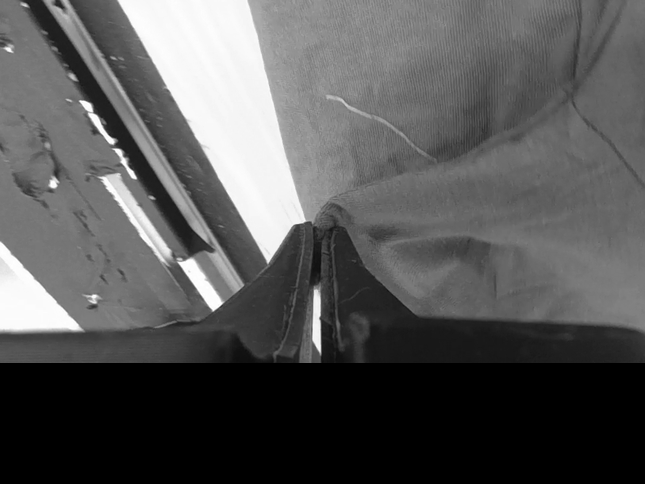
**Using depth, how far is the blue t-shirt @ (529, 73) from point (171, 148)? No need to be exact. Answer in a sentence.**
It's about 15 cm.

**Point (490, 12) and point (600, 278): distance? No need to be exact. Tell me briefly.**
10 cm or so.

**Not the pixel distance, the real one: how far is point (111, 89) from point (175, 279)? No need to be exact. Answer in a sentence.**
My estimate is 10 cm.

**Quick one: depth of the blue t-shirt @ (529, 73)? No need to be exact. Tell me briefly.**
16 cm, roughly.

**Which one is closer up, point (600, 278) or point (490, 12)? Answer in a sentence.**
Point (490, 12) is the nearer one.

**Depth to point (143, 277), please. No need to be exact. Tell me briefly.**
Depth: 27 cm.

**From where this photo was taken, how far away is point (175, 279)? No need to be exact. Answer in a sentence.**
Its depth is about 27 cm.

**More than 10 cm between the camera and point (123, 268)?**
Yes

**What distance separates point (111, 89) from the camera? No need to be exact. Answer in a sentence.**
I'd say 21 cm.

